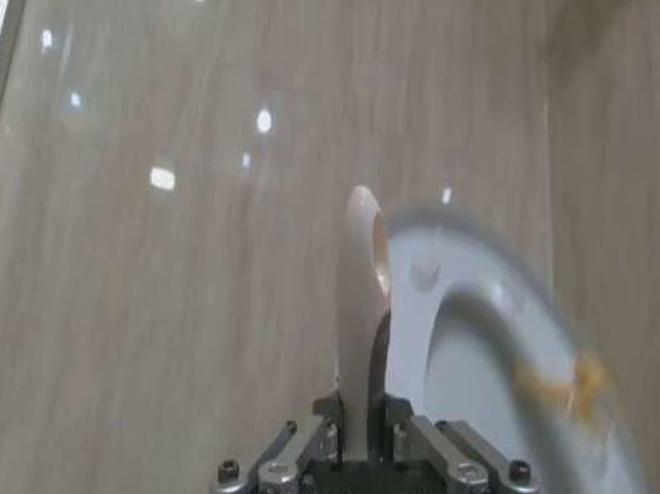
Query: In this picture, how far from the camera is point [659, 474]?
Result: 71.6 centimeters.
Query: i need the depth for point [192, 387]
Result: 61.2 centimeters.
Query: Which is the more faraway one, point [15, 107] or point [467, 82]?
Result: Point [467, 82].
